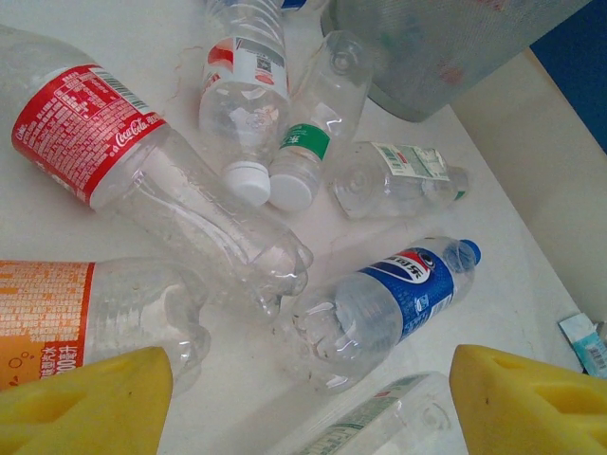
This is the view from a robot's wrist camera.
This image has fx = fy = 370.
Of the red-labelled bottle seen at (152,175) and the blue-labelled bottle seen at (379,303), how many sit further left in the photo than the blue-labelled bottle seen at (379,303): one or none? one
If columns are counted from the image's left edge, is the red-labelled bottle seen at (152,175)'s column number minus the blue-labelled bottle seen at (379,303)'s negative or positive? negative
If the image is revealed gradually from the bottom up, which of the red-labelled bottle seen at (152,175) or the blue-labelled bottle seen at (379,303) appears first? the blue-labelled bottle
